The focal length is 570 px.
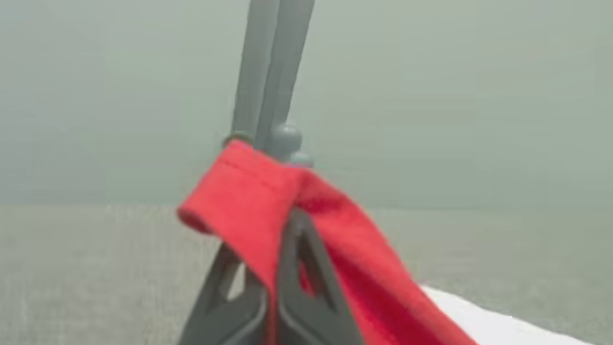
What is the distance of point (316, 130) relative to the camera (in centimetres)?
70.7

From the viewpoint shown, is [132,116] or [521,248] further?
[132,116]

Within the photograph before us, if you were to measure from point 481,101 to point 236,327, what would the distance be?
704 mm

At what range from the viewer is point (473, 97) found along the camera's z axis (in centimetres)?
73.0

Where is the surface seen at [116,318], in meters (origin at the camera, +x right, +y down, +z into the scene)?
(-0.092, 0.071, 0.264)

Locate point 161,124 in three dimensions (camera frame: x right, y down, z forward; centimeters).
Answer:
(-16.3, -5.5, 63.0)

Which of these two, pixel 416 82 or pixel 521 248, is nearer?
pixel 521 248

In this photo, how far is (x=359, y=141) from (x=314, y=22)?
0.581 feet

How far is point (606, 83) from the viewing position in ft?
2.517

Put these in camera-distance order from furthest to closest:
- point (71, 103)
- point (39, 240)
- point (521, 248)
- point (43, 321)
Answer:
point (71, 103) → point (521, 248) → point (39, 240) → point (43, 321)

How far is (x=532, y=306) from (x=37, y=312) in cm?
27.5

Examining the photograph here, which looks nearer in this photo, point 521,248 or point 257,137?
point 521,248

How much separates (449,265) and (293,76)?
350 millimetres

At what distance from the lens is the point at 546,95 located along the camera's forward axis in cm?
75.5

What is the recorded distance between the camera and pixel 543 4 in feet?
2.192

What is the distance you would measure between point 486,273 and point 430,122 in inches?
15.77

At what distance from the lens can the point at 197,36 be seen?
57.9cm

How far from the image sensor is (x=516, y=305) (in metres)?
0.341

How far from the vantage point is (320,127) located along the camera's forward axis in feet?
2.317

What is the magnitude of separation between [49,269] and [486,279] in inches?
10.06

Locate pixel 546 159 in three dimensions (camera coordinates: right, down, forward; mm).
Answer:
(335, -18, 827)

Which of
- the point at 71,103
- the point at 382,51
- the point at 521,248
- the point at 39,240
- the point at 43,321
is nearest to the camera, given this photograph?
the point at 43,321

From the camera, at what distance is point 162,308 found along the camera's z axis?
0.910ft
